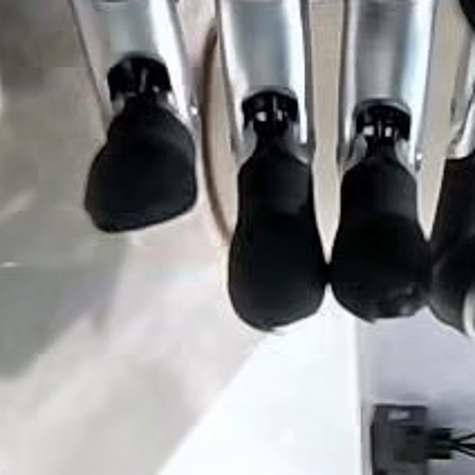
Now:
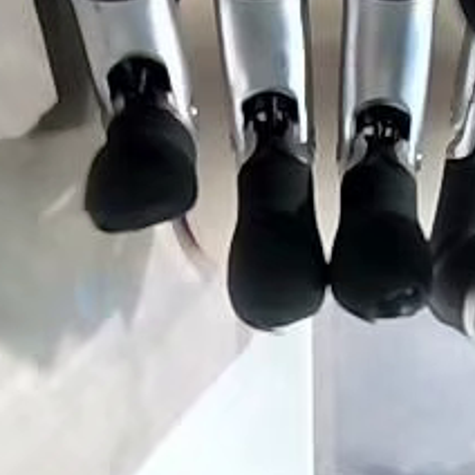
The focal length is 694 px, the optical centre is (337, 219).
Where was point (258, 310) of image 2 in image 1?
on the gripper
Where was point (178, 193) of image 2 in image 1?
on the gripper
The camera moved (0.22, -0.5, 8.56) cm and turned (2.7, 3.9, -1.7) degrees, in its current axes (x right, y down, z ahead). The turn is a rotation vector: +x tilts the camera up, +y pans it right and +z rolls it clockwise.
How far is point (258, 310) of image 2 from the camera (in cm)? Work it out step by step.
Same point in image 1: it moves with the camera, so can't triangulate
Depth ~ 12.6 cm
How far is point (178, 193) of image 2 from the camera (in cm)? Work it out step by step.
Same point in image 1: it moves with the camera, so can't triangulate
Depth ~ 12.2 cm
